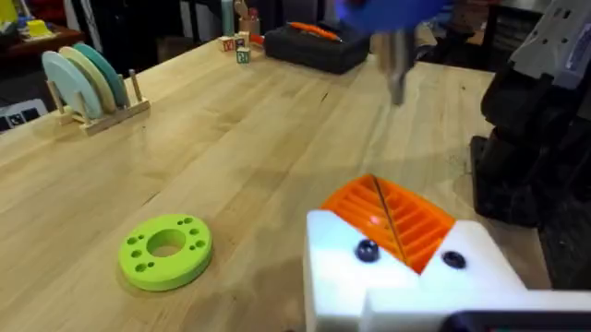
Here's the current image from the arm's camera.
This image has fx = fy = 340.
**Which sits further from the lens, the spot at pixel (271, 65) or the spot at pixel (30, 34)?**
The spot at pixel (30, 34)

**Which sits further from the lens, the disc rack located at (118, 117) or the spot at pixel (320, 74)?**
The spot at pixel (320, 74)

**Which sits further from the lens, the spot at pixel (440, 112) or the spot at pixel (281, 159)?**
The spot at pixel (440, 112)

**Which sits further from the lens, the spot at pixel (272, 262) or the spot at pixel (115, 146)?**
The spot at pixel (115, 146)

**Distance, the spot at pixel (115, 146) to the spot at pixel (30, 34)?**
Approximately 1250 mm

